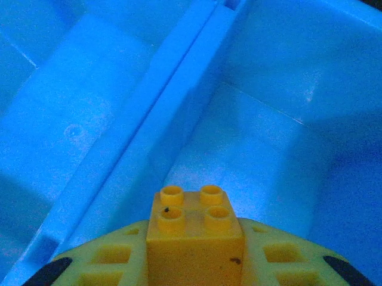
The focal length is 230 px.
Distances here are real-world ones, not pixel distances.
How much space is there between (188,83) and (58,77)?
0.546 feet

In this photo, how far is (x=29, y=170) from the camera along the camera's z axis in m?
0.190

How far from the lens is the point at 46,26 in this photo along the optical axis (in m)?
0.199

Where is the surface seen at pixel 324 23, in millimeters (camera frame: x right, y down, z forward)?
(74, -68, 128)

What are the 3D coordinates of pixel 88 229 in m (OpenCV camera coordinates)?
(-0.037, 0.030, 0.083)

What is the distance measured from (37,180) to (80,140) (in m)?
0.046

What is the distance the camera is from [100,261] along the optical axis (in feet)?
0.222

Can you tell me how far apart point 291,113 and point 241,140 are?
0.170ft

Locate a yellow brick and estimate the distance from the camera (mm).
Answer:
(195,223), 79 mm

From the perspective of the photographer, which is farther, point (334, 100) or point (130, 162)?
point (334, 100)

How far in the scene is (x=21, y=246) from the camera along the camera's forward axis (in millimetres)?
176

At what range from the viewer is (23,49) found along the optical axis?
190 millimetres

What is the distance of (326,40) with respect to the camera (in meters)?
0.136

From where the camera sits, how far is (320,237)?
178 millimetres

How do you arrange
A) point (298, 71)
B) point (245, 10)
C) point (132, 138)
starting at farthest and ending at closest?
point (298, 71) > point (245, 10) > point (132, 138)

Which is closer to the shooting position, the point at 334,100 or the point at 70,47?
the point at 334,100

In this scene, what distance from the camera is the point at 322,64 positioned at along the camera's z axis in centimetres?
15.1

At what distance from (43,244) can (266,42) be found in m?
0.168
